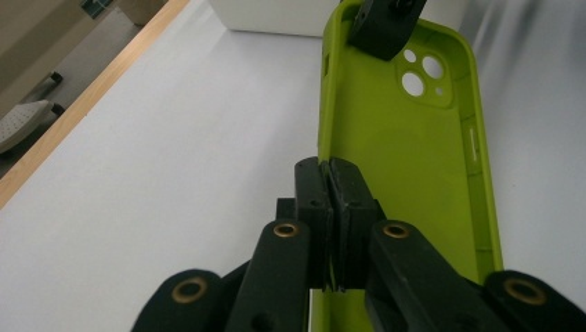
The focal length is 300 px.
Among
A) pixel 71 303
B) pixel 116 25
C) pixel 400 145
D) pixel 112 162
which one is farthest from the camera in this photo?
pixel 116 25

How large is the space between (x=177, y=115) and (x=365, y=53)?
248 mm

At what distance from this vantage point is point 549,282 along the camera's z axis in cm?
15.6

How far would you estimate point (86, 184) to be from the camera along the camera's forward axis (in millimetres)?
314

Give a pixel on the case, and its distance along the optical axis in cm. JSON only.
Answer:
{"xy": [407, 159], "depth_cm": 11.5}

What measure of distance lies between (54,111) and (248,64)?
1.789 meters

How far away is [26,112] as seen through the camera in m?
1.527

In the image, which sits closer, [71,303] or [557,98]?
[557,98]

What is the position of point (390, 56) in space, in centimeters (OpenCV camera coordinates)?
(4.1, -4.6, 12.5)

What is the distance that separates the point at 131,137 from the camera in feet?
1.079

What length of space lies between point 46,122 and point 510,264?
2.049m

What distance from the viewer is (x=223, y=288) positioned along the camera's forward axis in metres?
0.056

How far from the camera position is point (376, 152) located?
0.112 meters

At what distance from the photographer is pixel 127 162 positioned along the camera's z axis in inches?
12.23

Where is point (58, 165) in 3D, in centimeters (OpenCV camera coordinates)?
(-27.3, -0.1, 34.6)

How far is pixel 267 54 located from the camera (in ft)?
1.067

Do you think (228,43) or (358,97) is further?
(228,43)

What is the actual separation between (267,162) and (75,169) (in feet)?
0.771
